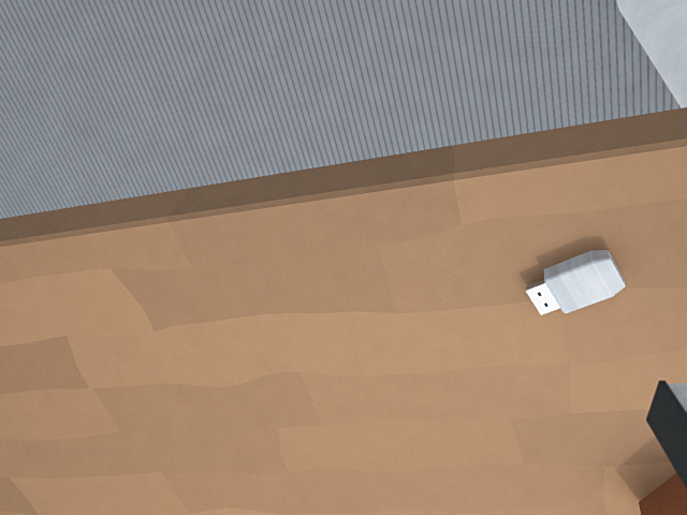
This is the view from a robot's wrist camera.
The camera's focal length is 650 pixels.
How far is it from the fingertips to the plug?
Options: 2 inches | 4 inches | 16 inches | 8 inches
8 inches
What's the straight-line gap from fingertip to pixel (x=428, y=315)?
Options: 8 inches | 13 inches
8 inches
In a straight line, how far is pixel (x=423, y=486) from the fingertips?
Options: 12 inches | 24 inches | 50 inches
12 inches
Which way to pixel (x=385, y=482) from the tool tip, left or right?
Options: left | right
right
Tell me the along-axis distance from the gripper's tips to pixel (x=385, y=482).
Options: 14 inches | 7 inches
7 inches
In the picture from the camera on the wrist, what's the up/down difference between pixel (x=385, y=482) and the gripper's direction line?
Options: 9 inches up | 9 inches down
9 inches down
